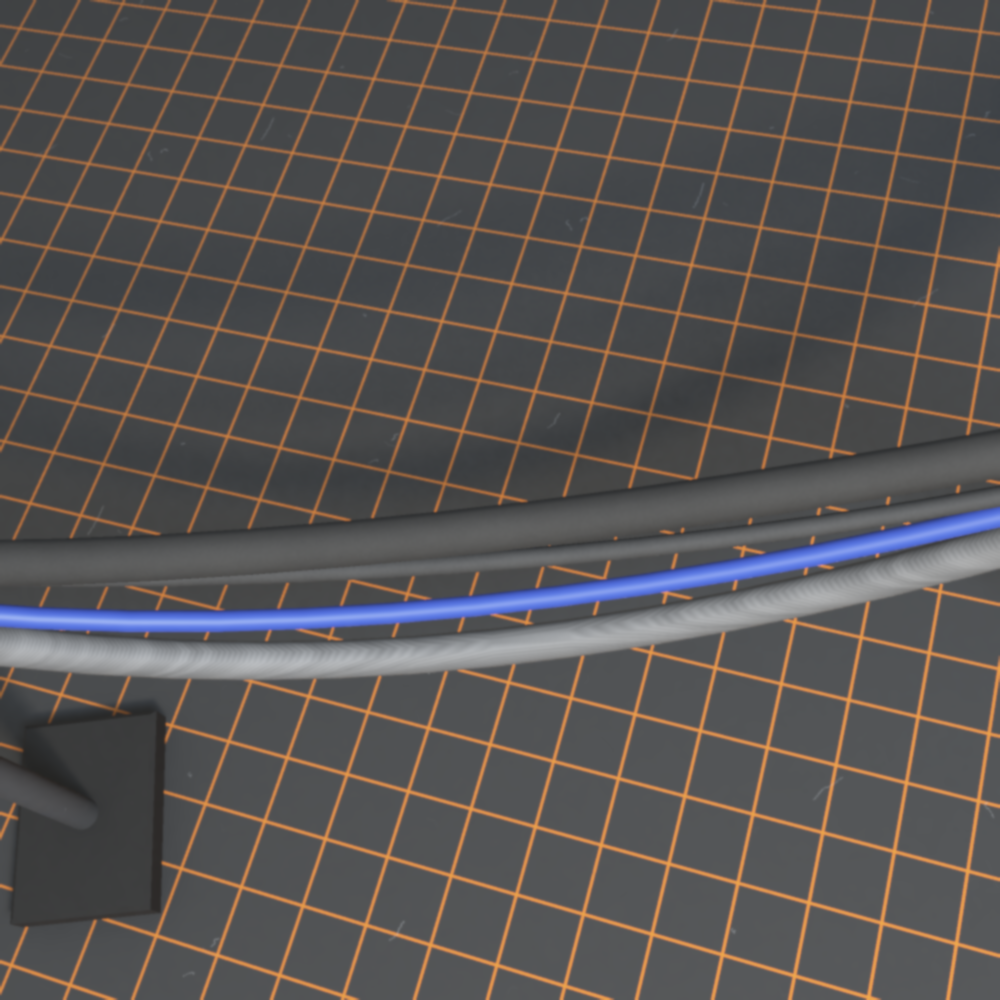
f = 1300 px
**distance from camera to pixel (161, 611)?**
33.2 cm

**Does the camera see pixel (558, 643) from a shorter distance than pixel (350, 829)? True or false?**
true

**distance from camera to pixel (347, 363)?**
61.2 cm

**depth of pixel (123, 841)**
51.7 cm

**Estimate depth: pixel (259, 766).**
53.8 cm

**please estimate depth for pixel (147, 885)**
51.0 cm

